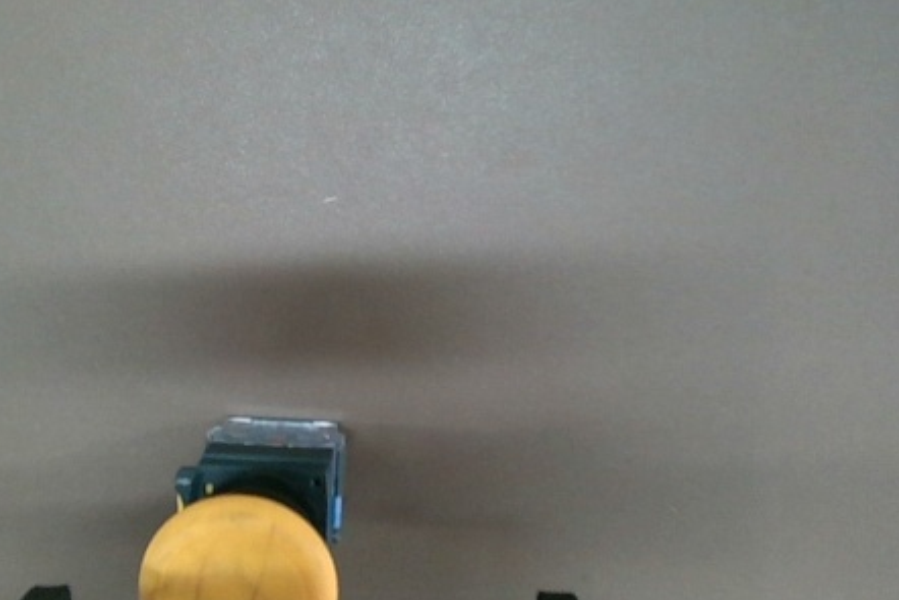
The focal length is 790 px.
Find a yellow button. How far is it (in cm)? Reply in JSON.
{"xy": [238, 582], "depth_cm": 15.1}
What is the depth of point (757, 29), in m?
0.211
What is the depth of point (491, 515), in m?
0.231
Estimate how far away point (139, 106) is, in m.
0.214
